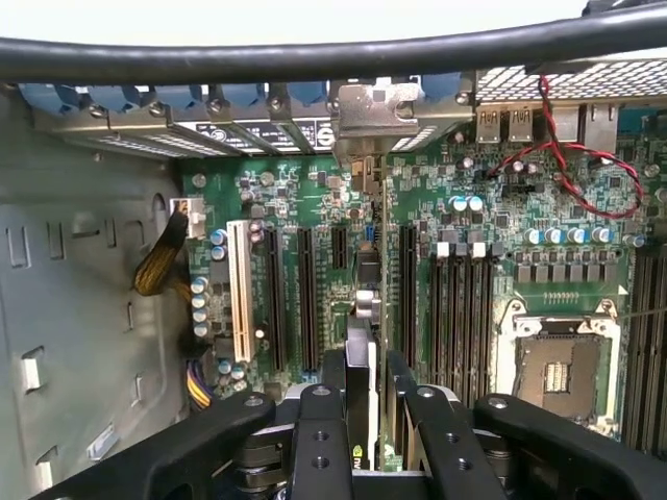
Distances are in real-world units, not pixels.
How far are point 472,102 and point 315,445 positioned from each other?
0.374ft

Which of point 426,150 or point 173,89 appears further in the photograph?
point 426,150

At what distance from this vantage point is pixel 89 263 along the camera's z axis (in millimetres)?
171

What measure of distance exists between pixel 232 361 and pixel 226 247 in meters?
0.073

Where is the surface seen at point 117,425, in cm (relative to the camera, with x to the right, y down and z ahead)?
(-10.0, 7.9, 18.9)

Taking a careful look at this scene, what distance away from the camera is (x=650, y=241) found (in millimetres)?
243

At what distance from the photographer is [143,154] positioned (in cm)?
20.2

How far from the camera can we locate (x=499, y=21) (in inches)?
3.59

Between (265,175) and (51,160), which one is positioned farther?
(265,175)

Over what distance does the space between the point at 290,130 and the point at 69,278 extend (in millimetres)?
104

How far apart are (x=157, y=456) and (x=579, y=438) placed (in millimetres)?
88

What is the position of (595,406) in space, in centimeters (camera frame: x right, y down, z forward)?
(16.8, 9.7, 25.9)

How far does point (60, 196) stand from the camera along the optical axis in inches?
6.05

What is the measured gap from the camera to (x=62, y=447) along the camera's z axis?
0.152 metres

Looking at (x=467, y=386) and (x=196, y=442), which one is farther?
(x=467, y=386)

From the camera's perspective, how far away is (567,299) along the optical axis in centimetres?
25.1

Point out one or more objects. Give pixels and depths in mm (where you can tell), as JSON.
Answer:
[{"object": "empty CPU socket", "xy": [551, 359], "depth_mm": 255}, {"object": "silver bracket", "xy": [368, 110]}, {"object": "green motherboard", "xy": [469, 207], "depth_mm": 245}, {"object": "gpu", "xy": [362, 313]}]

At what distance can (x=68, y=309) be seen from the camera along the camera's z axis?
0.157m
